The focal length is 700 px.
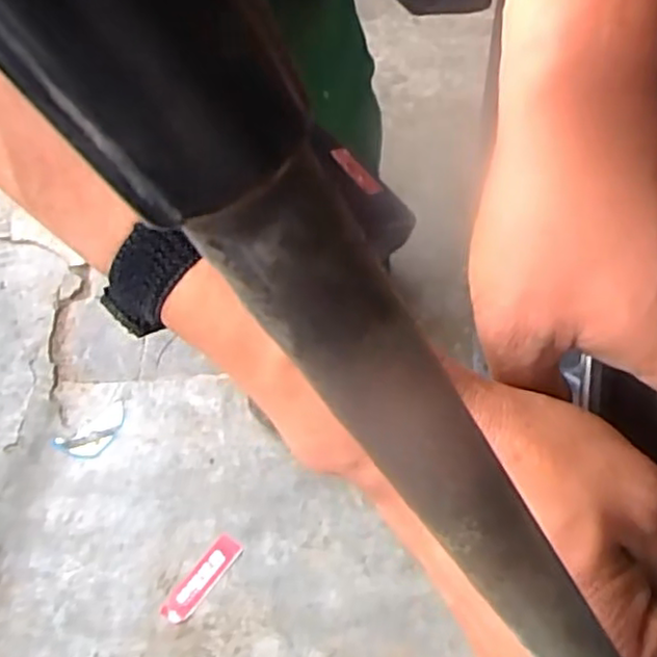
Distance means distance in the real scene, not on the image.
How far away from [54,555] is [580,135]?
2.328 ft

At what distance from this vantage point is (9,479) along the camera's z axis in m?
0.772

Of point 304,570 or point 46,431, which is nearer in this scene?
point 304,570

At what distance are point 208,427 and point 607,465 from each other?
63.5 centimetres

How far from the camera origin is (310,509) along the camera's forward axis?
723mm

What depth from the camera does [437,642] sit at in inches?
25.20

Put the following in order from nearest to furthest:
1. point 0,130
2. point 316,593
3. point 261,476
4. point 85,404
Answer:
1. point 0,130
2. point 316,593
3. point 261,476
4. point 85,404

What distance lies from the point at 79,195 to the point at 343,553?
1.832 feet

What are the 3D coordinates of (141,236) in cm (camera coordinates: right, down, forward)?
(-5.6, -2.8, 20.8)

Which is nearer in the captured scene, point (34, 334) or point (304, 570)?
point (304, 570)

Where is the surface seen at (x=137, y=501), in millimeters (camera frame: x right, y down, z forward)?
(-206, 187, 753)

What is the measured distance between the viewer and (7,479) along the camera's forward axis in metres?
0.771

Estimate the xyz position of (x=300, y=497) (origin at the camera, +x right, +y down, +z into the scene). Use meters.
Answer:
(-0.029, 0.178, 0.733)

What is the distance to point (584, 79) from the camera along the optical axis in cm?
19.3

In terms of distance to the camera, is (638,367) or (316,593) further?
(316,593)

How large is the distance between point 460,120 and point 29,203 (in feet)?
3.002

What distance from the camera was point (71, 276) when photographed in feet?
3.033

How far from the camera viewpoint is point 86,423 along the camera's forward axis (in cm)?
81.3

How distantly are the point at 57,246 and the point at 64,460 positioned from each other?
311 mm

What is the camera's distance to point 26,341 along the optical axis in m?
0.874

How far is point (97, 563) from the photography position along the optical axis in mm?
723

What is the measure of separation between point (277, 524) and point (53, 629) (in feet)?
0.797

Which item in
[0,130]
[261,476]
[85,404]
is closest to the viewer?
[0,130]
